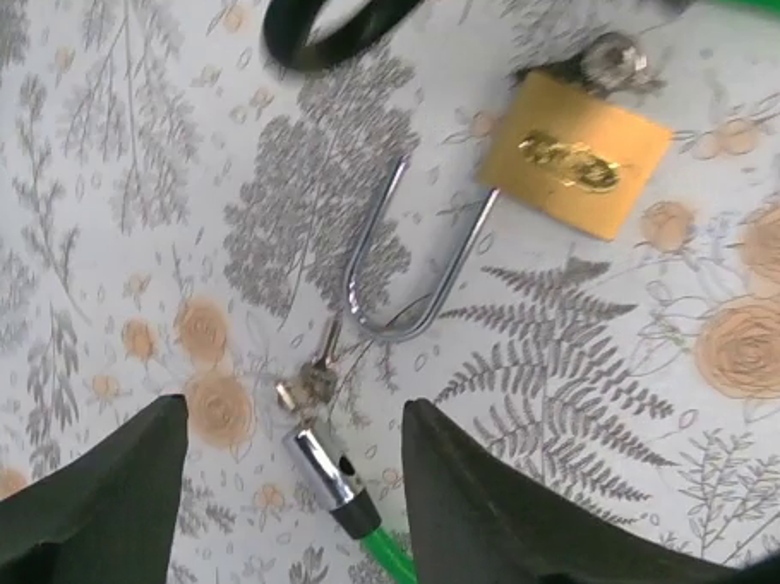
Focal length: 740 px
sideways move needed to align with the brass padlock?
[1] left: 10.2 cm [2] right: 10.2 cm
Answer: 2
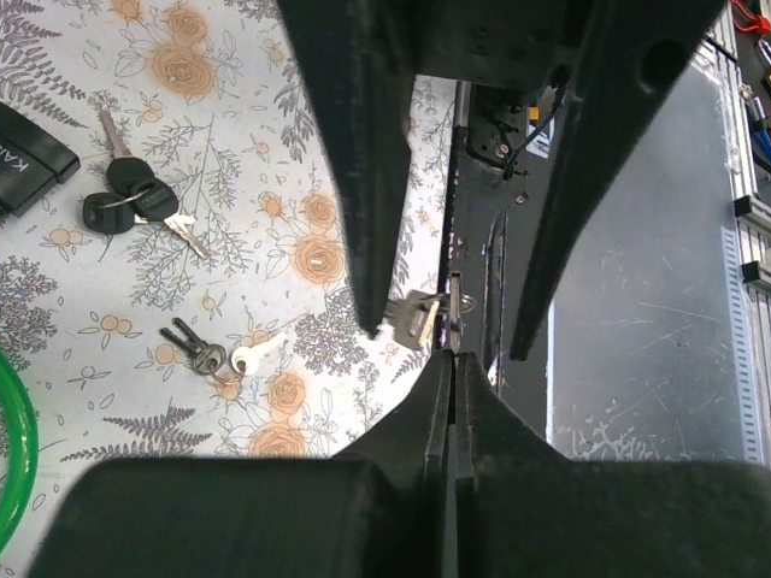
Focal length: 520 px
sideways move needed to align with the key located at (245, 360)?
[1] left: 14.9 cm [2] right: 14.9 cm
Answer: 1
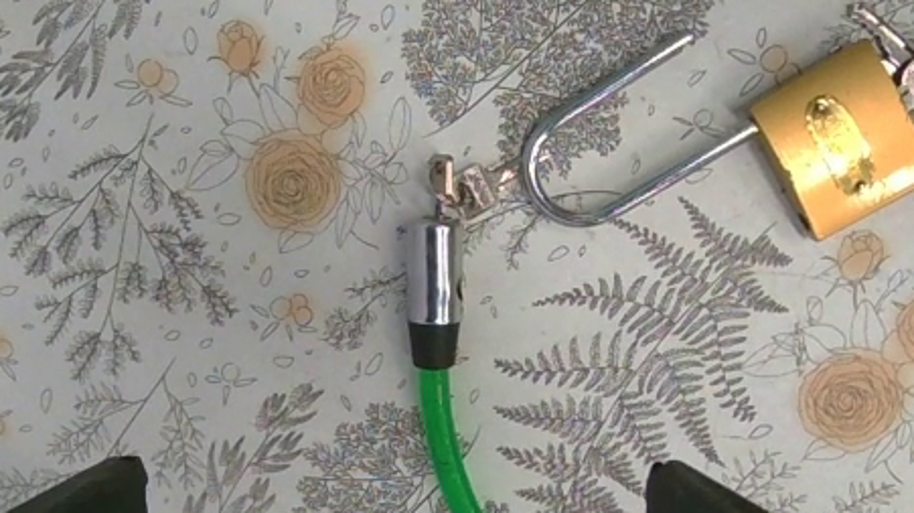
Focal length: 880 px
sideways move needed to align with the brass padlock located at (835, 124)?
[1] left: 15.2 cm [2] right: 15.2 cm
Answer: 2
